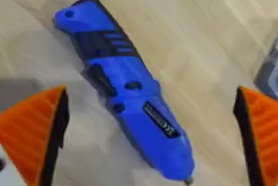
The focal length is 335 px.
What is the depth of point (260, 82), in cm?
46.1
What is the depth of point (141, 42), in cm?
35.8
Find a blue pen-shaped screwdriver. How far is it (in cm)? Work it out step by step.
Position in the image: (124, 90)
Opposite edges: (107, 108), (152, 78)
Span in pixels = sqrt((152 - 107)^2 + (108 - 78)^2) = 54 px
Actual span: about 5.1 cm
Depth = focal length * actual span / span in pixels = 335 * 5.1 / 54 = 31.6 cm
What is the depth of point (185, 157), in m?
0.330
